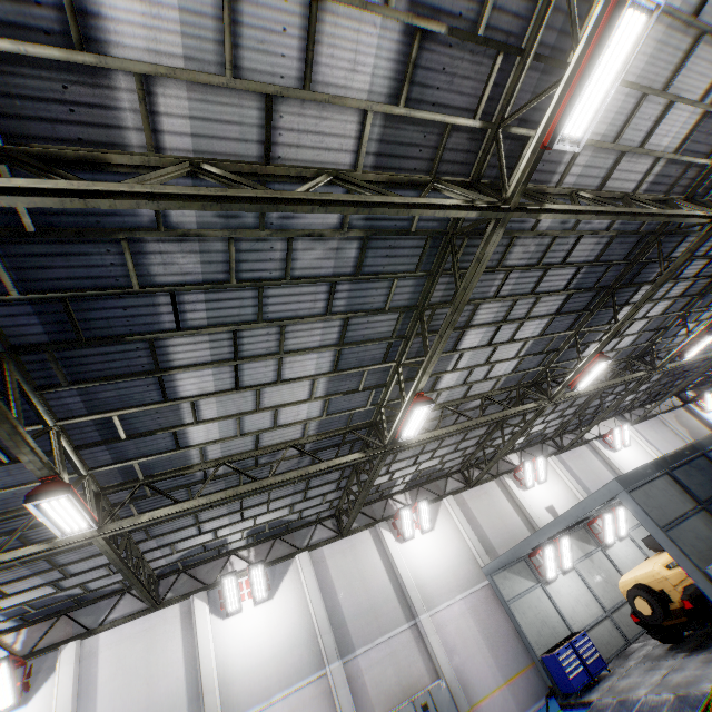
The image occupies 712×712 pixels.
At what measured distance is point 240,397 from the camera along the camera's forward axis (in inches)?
329

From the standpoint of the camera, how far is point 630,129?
7.26 meters

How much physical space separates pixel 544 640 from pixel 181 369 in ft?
52.3

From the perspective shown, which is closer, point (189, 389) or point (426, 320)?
point (189, 389)

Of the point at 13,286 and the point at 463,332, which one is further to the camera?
the point at 463,332

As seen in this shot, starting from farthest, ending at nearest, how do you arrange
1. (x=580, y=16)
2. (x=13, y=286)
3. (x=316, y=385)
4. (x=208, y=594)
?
(x=208, y=594)
(x=316, y=385)
(x=580, y=16)
(x=13, y=286)

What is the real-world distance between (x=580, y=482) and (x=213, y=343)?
2284 cm

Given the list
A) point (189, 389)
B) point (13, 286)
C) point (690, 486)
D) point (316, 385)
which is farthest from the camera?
point (690, 486)

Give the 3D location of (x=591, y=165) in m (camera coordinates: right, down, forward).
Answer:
(4.98, -4.03, 7.53)

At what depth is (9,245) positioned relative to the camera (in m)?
4.52

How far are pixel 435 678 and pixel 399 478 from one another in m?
7.29

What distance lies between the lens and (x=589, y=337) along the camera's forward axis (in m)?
14.1

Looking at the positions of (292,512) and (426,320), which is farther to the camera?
(292,512)

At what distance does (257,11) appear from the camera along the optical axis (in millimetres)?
3914

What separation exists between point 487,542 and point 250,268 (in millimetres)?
17599

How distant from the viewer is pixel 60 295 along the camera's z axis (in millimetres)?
5113

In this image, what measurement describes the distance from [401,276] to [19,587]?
554 inches

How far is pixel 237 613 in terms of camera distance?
13414 millimetres

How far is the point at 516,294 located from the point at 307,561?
13.3 m

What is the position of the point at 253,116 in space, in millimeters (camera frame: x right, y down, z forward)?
(-1321, -3078, 4570)

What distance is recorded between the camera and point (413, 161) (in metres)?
5.88

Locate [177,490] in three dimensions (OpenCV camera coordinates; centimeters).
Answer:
(-499, 375, 995)

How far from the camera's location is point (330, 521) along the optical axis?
1667cm
